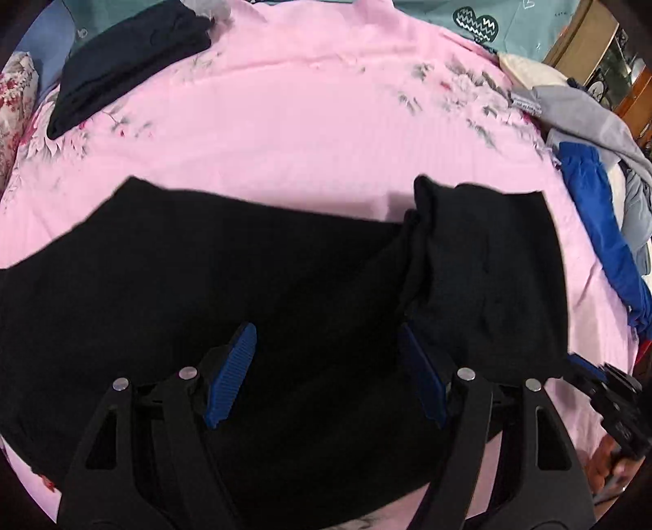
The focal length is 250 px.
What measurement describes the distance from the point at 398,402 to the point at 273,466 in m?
0.070

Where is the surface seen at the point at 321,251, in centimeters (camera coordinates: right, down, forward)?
(-0.2, -0.5, 14.0)

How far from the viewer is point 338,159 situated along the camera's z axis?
177mm

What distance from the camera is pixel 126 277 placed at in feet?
0.342

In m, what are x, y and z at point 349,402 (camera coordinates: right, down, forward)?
(0.011, 0.069, 0.107)

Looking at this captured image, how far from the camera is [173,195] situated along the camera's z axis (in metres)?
0.130

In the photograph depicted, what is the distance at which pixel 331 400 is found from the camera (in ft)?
0.349

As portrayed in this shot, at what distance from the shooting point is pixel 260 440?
3.61 inches

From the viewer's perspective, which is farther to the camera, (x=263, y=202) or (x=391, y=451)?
(x=263, y=202)

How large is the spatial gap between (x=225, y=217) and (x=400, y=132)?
16.8cm

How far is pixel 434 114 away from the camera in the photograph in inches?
8.78

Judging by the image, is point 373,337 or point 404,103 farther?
point 404,103

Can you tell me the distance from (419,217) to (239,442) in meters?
0.152

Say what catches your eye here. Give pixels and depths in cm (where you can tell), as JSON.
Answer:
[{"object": "pink sheet", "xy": [326, 122], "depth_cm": 18.7}, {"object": "blue garment", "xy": [599, 228]}, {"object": "black pants", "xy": [245, 285], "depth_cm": 12.5}]

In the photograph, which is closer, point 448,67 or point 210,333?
point 210,333

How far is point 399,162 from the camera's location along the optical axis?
18.7 cm

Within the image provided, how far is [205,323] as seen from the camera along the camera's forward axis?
11.3 cm

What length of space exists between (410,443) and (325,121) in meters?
0.234
